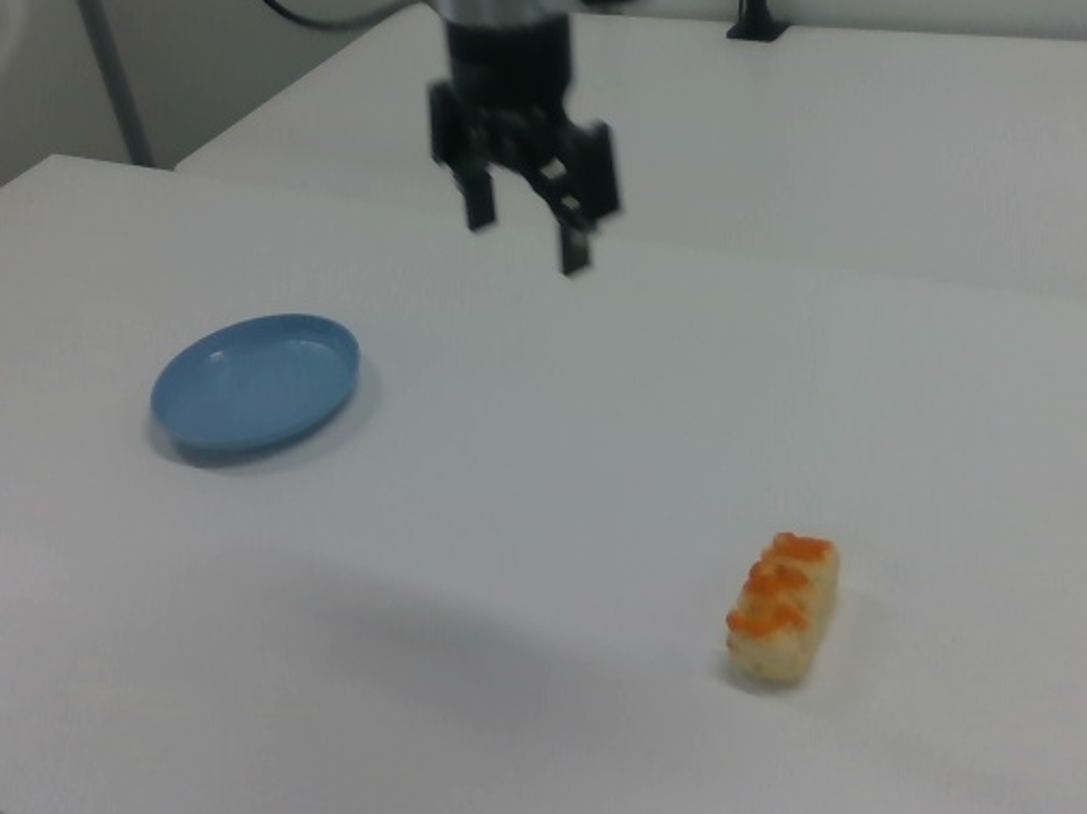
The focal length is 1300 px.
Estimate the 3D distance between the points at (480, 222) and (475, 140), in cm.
8.0
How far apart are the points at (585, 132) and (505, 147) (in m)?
0.057
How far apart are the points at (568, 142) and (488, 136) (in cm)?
6.9
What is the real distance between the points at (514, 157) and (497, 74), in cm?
6.0
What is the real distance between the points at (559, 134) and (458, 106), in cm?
9.4
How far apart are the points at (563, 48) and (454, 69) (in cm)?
6.5
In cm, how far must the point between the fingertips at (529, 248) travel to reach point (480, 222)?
4.4
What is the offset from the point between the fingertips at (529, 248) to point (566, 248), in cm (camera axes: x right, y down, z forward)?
2.4, 0.2, -5.0
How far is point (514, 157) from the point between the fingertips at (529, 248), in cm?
8.3
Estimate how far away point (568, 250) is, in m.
0.796
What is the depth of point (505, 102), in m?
0.748
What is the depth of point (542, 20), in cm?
74.6
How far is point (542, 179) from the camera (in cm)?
77.6
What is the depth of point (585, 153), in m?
0.746
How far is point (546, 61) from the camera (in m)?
0.744
